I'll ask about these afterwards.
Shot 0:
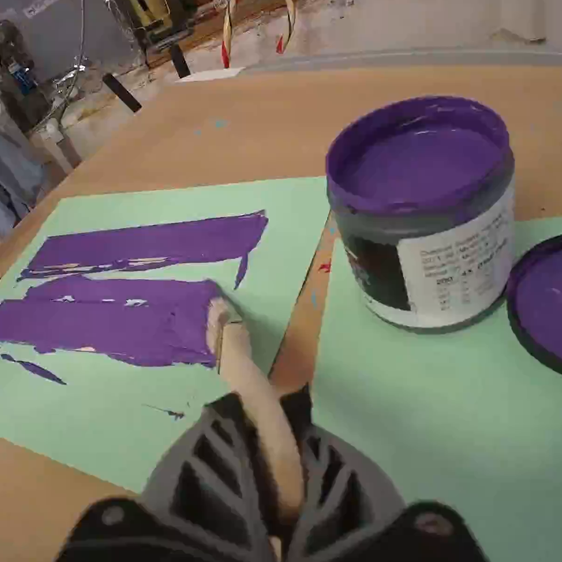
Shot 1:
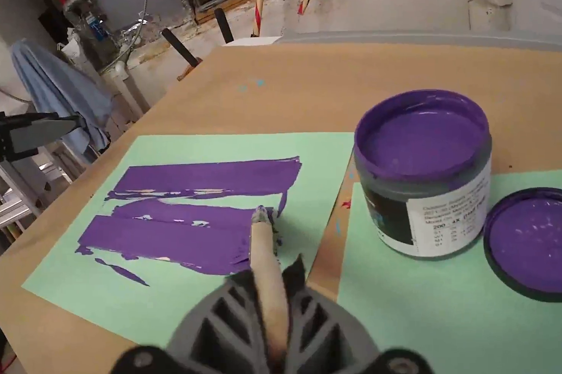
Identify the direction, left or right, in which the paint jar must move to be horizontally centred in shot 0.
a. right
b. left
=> b.
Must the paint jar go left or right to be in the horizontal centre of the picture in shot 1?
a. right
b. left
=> b.
